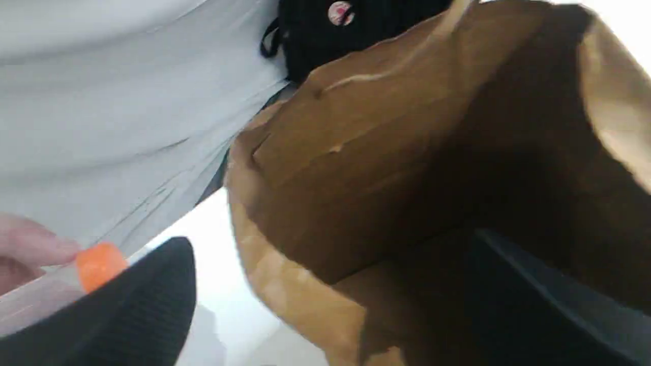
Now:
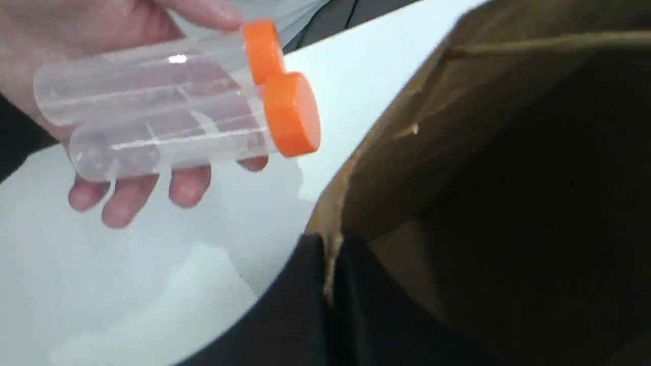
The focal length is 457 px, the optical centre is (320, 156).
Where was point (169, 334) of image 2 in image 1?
out of view
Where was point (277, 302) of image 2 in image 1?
on the gripper
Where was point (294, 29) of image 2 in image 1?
[210, 172]
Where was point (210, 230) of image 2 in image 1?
out of view
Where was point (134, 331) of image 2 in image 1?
out of view
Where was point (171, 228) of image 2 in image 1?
out of view
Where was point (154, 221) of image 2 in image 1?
out of view
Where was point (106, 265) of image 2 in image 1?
out of view
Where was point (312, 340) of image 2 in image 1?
on the gripper
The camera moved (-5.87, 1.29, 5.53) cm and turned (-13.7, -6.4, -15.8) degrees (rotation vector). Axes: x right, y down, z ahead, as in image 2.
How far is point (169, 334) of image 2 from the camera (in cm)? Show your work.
In image 1: out of view, so can't triangulate
Estimated depth ~ 36.5 cm
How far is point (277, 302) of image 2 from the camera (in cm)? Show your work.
In image 1: it moves with the camera, so can't triangulate
Estimated depth ~ 8.2 cm
